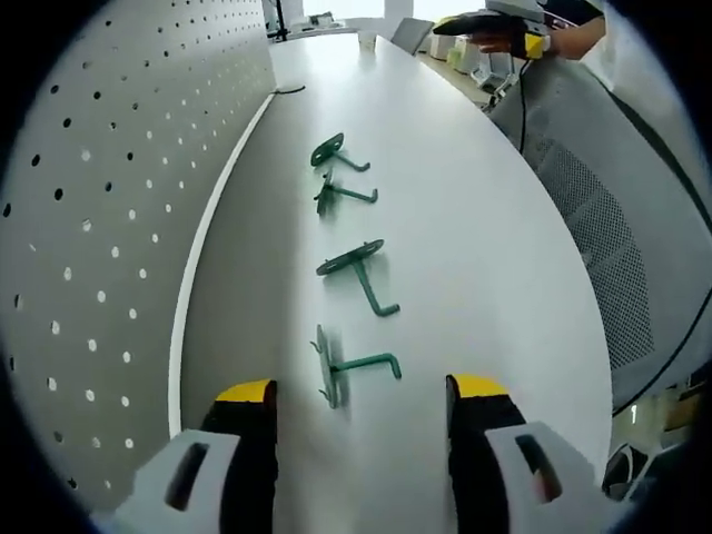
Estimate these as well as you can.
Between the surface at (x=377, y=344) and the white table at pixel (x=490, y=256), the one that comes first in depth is the surface at (x=377, y=344).
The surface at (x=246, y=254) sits 15.9 cm from the camera.
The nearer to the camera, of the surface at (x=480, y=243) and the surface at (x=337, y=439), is the surface at (x=337, y=439).
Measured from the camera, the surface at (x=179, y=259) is 13.7 cm away.
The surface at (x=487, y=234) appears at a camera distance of 16.5 cm.
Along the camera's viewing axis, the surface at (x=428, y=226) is 16.8 cm out.
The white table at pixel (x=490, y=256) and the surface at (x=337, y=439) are 15.9 cm apart.
